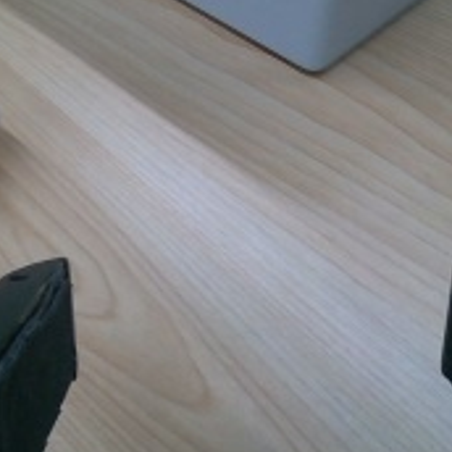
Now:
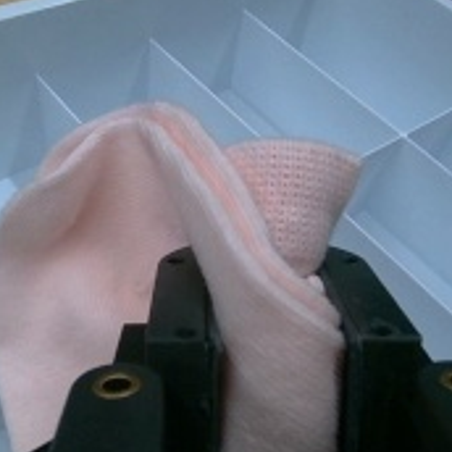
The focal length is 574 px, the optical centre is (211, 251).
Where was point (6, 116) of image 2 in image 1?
out of view
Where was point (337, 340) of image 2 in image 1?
on the gripper
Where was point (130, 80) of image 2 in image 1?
out of view
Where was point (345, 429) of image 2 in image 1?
on the gripper
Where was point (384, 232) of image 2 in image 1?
out of view
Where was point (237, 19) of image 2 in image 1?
out of view
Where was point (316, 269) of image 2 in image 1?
on the gripper
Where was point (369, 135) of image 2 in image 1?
out of view
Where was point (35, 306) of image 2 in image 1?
out of view
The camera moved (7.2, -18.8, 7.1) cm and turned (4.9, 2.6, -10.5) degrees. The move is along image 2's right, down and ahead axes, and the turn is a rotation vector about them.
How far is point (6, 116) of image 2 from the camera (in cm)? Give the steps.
In image 1: out of view, so can't triangulate
Depth ≈ 24.8 cm
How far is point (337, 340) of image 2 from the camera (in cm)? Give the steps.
In image 1: it moves with the camera, so can't triangulate
Depth ≈ 7.7 cm
